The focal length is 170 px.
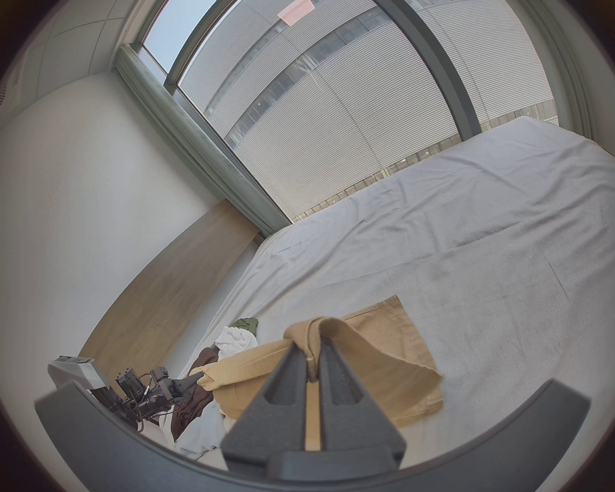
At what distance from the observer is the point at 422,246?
0.39 meters

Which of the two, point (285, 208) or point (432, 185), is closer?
point (432, 185)

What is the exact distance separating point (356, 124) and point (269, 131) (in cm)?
57.2

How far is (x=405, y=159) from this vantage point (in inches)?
34.99

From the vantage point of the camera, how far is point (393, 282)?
371 mm

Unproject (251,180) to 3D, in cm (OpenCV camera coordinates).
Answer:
(-42.7, -49.3, 123.5)

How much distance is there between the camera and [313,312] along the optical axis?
468 mm

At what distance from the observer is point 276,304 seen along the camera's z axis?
0.62 meters

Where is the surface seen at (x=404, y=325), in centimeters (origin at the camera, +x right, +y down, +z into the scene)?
(17.9, 14.8, 27.9)

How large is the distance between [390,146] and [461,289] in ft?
3.10

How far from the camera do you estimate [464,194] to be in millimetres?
388

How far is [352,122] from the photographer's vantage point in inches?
34.42

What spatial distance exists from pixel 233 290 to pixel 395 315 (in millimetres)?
947

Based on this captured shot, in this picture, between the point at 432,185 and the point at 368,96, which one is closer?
the point at 432,185

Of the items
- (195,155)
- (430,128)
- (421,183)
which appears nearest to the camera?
(421,183)

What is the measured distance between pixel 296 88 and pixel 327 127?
316 mm

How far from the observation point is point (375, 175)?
3.306 ft

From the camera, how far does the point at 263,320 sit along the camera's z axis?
1.935 feet

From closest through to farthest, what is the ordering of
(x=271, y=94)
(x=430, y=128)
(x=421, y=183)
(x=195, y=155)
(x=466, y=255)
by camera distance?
(x=466, y=255) → (x=421, y=183) → (x=430, y=128) → (x=271, y=94) → (x=195, y=155)

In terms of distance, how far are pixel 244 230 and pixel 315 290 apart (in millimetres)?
983

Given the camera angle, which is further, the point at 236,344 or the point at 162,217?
the point at 162,217

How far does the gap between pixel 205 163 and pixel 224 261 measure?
2.377 feet

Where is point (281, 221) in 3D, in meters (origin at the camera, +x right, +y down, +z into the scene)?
(-0.203, -0.188, 1.332)
